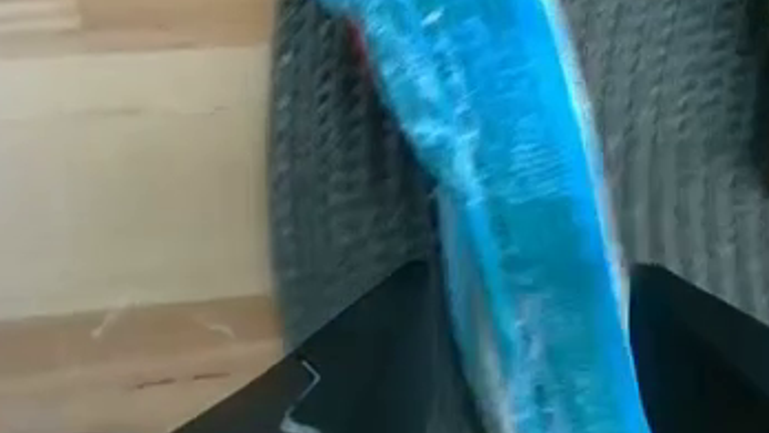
Please check if the fingers are aligned to the light blue bar at pixel (496, 206) within 2.5 cm. yes
